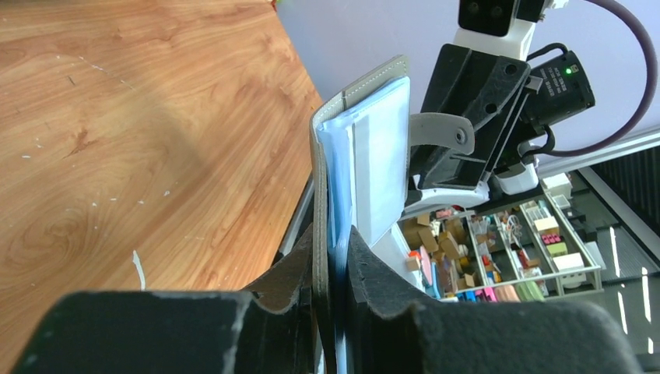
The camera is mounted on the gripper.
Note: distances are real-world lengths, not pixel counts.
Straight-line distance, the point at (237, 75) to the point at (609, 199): 207 inches.
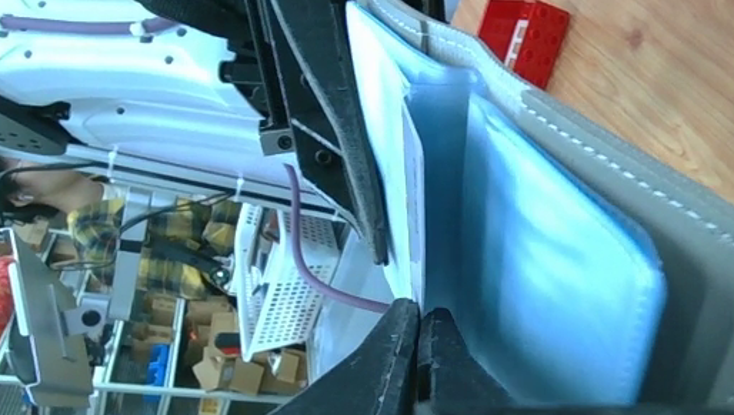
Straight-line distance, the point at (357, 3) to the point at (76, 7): 12 inches.
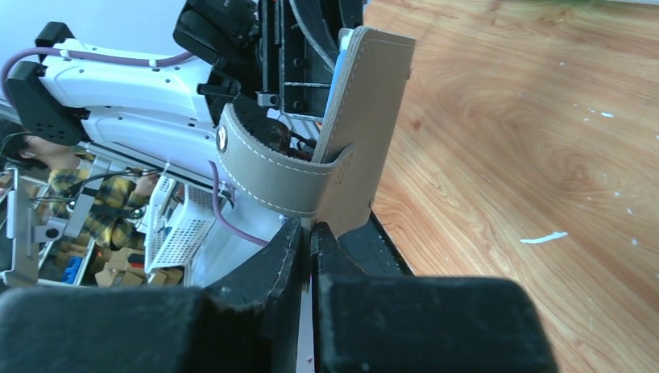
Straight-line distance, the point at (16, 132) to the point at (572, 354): 34 inches.
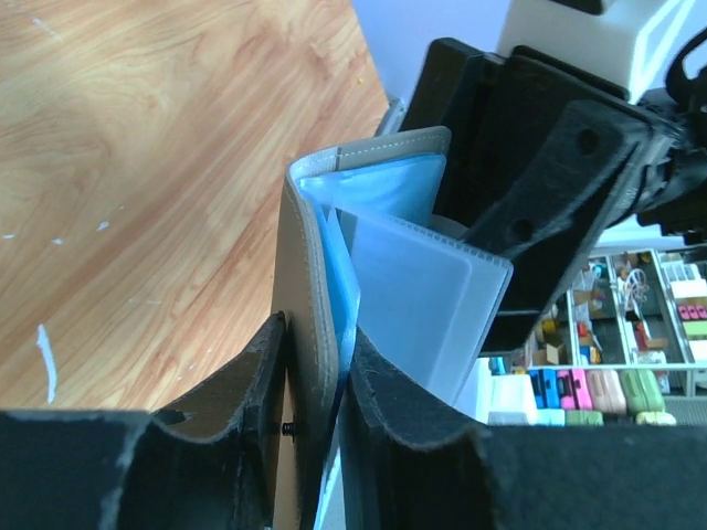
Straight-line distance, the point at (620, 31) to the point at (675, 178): 3 inches.
